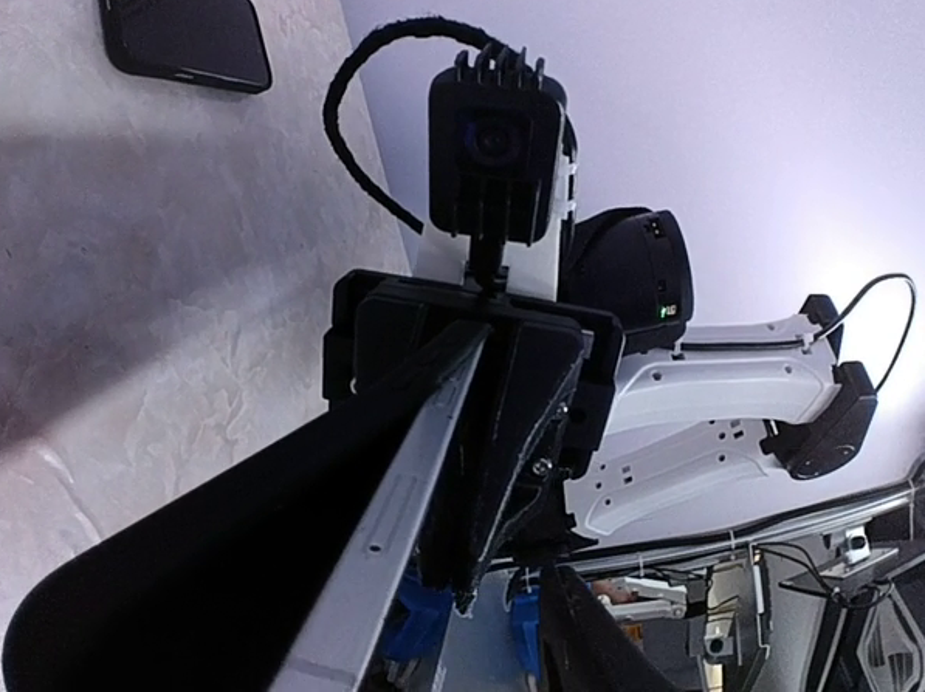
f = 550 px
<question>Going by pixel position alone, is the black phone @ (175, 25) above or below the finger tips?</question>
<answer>above</answer>
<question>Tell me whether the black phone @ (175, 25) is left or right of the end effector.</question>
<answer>left</answer>
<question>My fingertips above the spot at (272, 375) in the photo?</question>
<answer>no</answer>
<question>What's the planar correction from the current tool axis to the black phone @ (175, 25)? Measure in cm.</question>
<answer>left: 13.6 and up: 12.3</answer>
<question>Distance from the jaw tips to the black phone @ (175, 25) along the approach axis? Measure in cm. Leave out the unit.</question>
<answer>22.4</answer>
